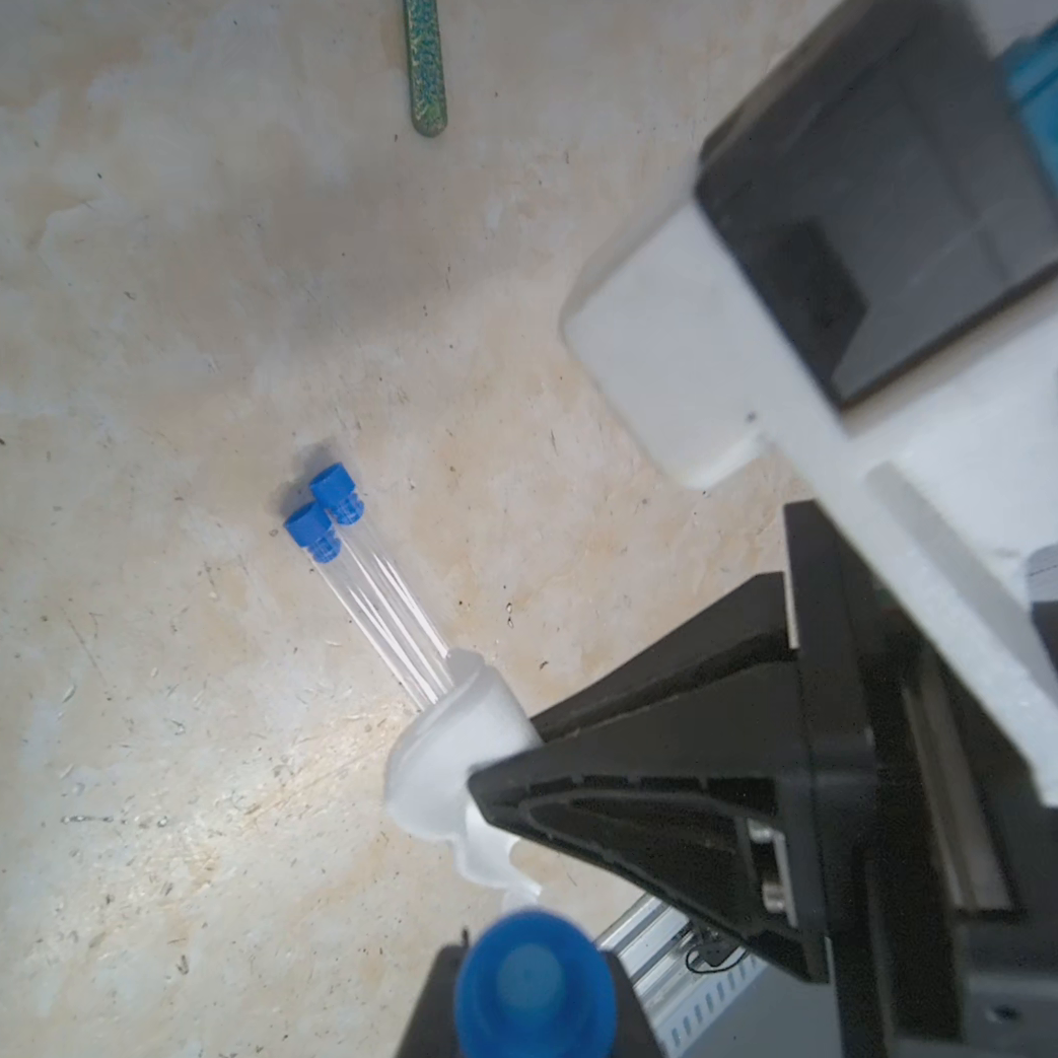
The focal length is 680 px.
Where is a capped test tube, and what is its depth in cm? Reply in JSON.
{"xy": [523, 983], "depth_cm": 7.3}
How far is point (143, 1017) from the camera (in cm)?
27.0
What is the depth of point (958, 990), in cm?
8.5
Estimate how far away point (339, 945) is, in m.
0.31
